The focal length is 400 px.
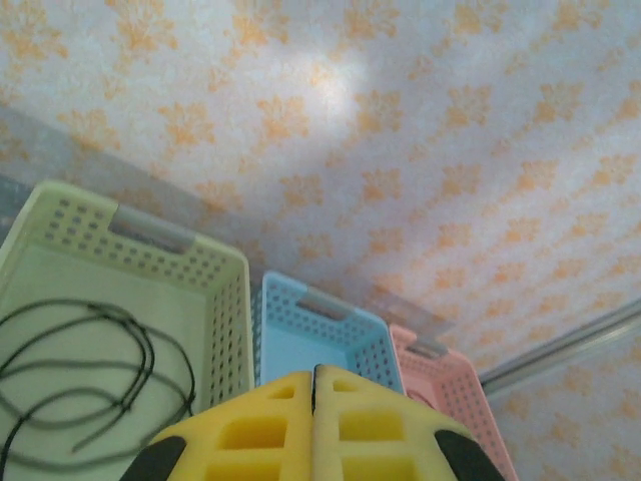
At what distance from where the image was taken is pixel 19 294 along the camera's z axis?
0.343 m

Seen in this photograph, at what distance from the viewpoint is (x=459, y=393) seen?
641 millimetres

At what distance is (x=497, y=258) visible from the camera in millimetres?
577

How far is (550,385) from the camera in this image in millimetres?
763

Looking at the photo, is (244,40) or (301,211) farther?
(301,211)

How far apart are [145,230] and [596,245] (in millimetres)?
609

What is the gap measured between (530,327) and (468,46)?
56.1 cm

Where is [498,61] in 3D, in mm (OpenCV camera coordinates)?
(173, -170, 369)

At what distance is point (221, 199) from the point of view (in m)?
0.457

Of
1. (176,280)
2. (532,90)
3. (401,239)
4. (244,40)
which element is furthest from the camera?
(401,239)

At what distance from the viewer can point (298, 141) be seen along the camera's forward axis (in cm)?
41.3

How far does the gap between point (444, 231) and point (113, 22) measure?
43.0 centimetres

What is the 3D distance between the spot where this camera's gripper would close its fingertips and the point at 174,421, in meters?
0.325

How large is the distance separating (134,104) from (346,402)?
14.95 inches

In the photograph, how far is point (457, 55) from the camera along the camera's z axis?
36.2cm

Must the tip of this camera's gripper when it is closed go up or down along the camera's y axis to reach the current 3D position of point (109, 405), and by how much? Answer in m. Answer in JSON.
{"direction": "down", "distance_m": 0.107}

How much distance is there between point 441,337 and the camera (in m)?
0.721

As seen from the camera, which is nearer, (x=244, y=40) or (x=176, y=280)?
(x=244, y=40)

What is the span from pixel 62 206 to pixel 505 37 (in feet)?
1.408

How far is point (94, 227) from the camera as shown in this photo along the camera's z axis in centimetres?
37.6

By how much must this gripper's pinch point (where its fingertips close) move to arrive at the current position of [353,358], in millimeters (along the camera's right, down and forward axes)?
(53, 134, 474)

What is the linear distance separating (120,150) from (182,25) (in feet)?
0.478

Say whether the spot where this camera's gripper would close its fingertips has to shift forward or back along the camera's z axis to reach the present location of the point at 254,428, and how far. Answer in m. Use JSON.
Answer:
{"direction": "back", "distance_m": 0.021}

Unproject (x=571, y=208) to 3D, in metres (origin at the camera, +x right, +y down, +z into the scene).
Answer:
(0.338, -0.043, 0.516)

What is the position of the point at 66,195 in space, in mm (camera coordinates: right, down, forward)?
(-220, -40, 345)

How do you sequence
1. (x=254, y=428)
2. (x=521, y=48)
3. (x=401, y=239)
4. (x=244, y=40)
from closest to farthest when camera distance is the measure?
1. (x=254, y=428)
2. (x=244, y=40)
3. (x=521, y=48)
4. (x=401, y=239)

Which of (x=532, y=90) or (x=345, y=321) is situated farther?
(x=345, y=321)
